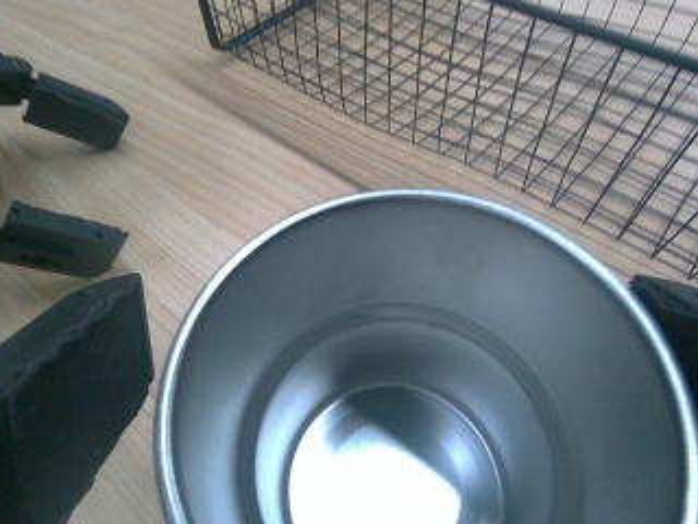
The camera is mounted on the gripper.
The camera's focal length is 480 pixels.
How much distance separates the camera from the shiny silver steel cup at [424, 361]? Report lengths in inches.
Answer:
Maybe 4.2 inches.
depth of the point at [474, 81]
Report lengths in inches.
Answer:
The depth is 9.9 inches.
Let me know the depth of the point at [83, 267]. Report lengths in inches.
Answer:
The depth is 6.9 inches.
